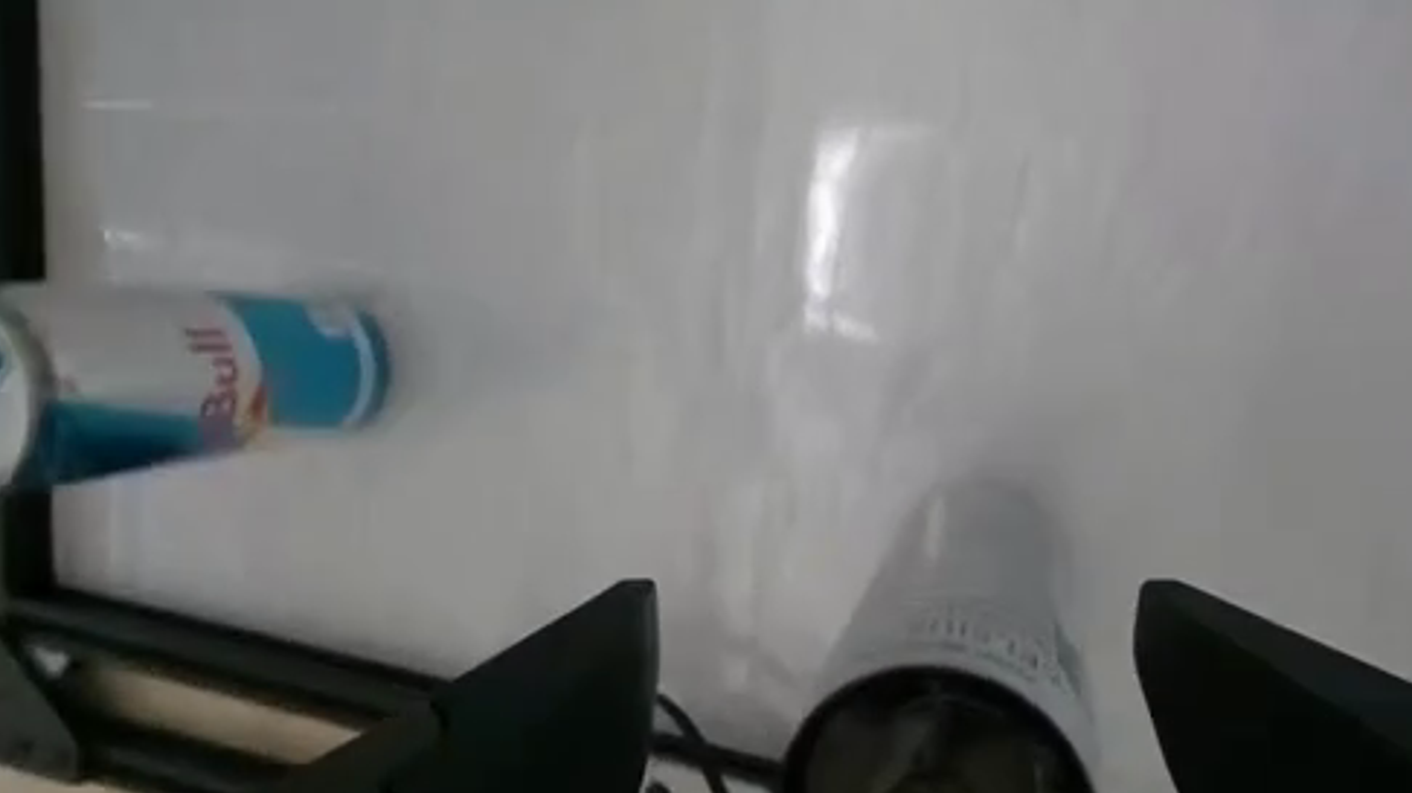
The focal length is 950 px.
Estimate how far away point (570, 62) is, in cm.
34.0
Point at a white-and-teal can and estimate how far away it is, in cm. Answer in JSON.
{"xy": [50, 387], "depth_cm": 25.1}
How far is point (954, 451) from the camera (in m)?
0.339
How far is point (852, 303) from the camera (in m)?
0.337
